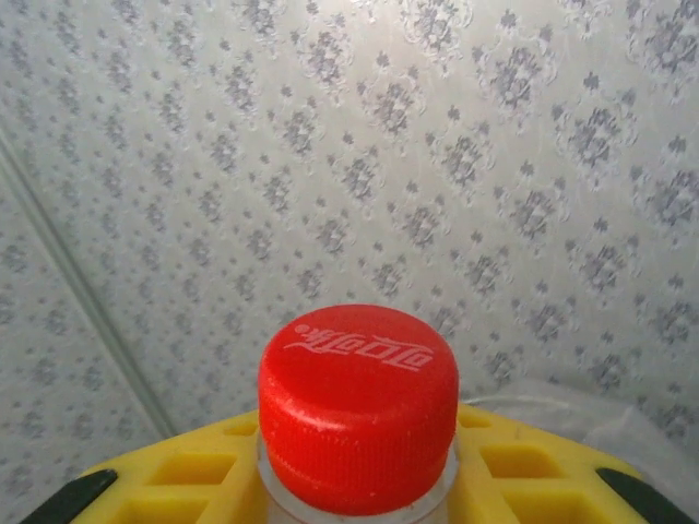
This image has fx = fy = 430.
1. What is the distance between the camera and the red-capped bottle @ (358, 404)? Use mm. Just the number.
58
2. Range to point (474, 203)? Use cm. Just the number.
44.0
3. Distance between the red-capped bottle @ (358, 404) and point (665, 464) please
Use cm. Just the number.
35.7
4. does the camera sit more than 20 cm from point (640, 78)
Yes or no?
yes
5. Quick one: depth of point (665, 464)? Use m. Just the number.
0.304
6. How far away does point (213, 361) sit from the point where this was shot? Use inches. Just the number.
30.0
